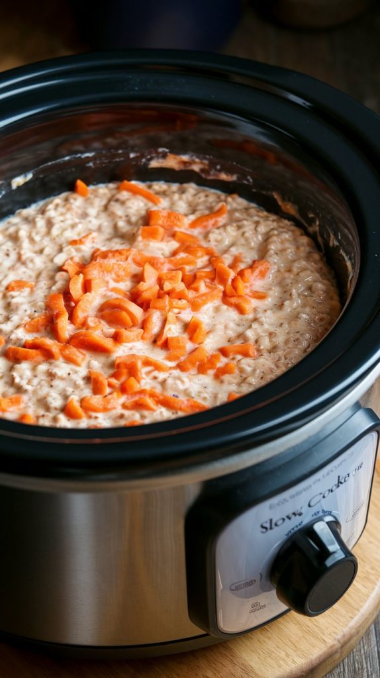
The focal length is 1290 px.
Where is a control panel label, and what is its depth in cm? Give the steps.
Location: (279, 525)
Endpoints: (216, 617), (377, 434)
Span in the image = √((377 − 216)² + (617 − 434)²) = 244 px
Actual span ≈ 11.6 cm
Distance from the camera = focal length × actual span ÷ span in the image = 1290 × 11.6 ÷ 244 = 61.3 cm
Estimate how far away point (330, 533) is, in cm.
60.8
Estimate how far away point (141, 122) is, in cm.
80.3
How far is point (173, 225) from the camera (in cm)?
80.2
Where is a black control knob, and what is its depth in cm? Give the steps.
Location: (314, 567)
Endpoints: (296, 611), (333, 518)
Span in the image = √((333 − 296)² + (611 − 518)²) = 100 px
Actual span ≈ 4.7 cm
Distance from the camera = focal length × actual span ÷ span in the image = 1290 × 4.7 ÷ 100 = 60.6 cm
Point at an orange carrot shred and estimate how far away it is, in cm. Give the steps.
Location: (93, 341)
Endpoints: (71, 337), (118, 347)
Span in the image = √((118 − 71)² + (347 − 337)²) = 48 px
Actual span ≈ 2.6 cm
Distance from the camera = focal length × actual span ÷ span in the image = 1290 × 2.6 ÷ 48 = 69.9 cm
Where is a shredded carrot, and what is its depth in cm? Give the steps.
Location: (143, 361)
Endpoints: (116, 359), (167, 365)
Span in the image = √((167 − 116)² + (365 − 359)²) = 51 px
Actual span ≈ 2.8 cm
Distance from the camera = focal length × actual span ÷ span in the image = 1290 × 2.8 ÷ 51 = 70.8 cm
